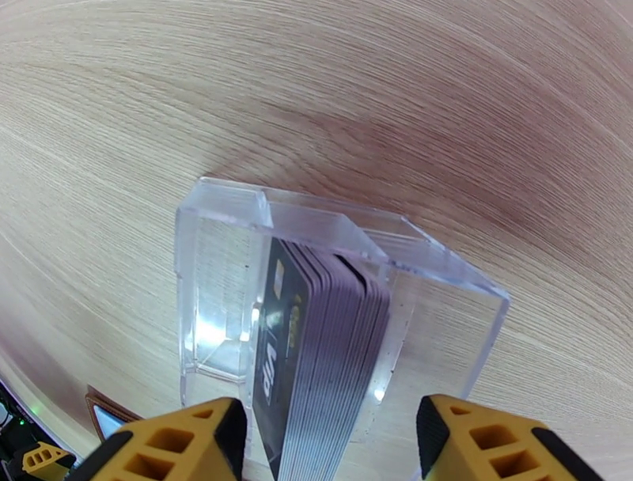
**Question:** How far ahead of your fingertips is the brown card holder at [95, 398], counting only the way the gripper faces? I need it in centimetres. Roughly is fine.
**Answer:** 6 centimetres

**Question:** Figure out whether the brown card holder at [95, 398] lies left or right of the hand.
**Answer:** left

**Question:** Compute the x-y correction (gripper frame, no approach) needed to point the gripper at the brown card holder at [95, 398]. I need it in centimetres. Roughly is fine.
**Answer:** 20 centimetres to the left, 12 centimetres down

